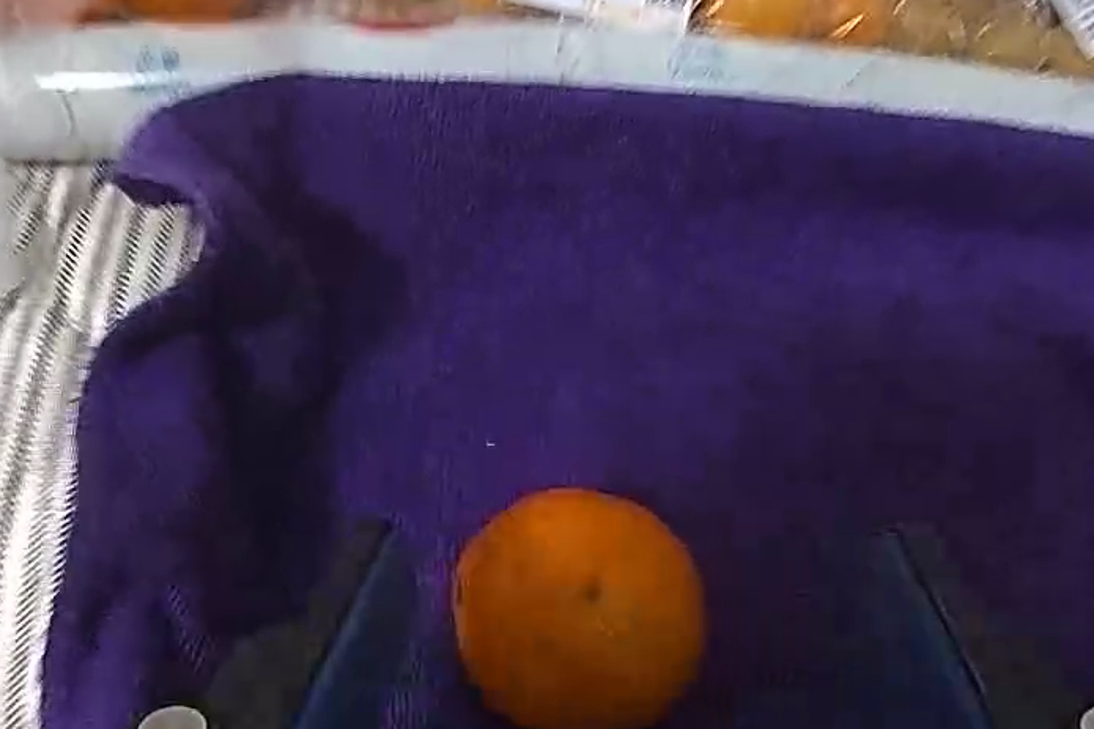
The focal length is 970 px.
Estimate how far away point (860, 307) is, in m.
0.224
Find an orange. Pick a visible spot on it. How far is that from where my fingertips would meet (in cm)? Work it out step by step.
Where the fingertips would meet: at (641, 545), depth ~ 13.1 cm
Orange: at (575, 589), depth ~ 14.3 cm
Ahead = object depth - fingertip depth = 14.3 - 13.1 = 1.2 cm
Right of the fingertips ~ -1.0 cm
Down from the fingertips ~ 1.1 cm
Distance = sqrt(ahead**2 + right**2 + down**2) = sqrt(1.2**2 + (-1.0)**2 + 1.1**2) = 1.9 cm
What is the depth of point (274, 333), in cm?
17.3
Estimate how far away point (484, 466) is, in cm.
18.7
